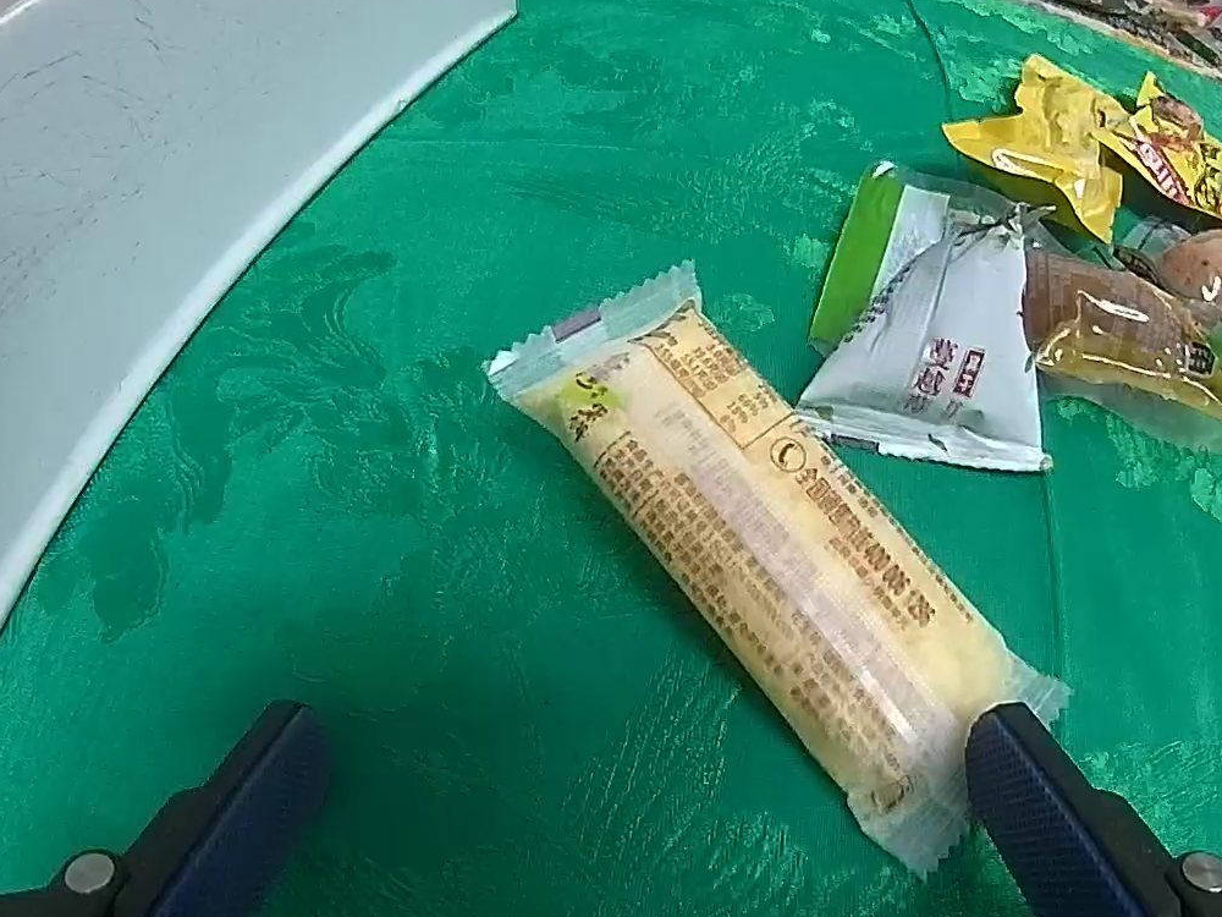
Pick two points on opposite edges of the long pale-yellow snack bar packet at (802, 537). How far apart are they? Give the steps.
Physical size ≈ 3.5 cm
Endpoints: (707, 622), (862, 484)
Size in pixels = √((862 − 707)² + (622 − 484)²) = 208 px
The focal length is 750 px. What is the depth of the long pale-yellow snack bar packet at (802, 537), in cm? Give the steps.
Depth = focal length × physical size / size in pixels = 750 × 3.5 / 208 = 12.6 cm
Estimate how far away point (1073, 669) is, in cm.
12.2
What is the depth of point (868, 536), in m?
0.120
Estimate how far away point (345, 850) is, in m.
0.101
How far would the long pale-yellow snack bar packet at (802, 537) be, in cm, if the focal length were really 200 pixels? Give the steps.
Depth = focal length × physical size / size in pixels = 200 × 3.5 / 208 = 3.4 cm
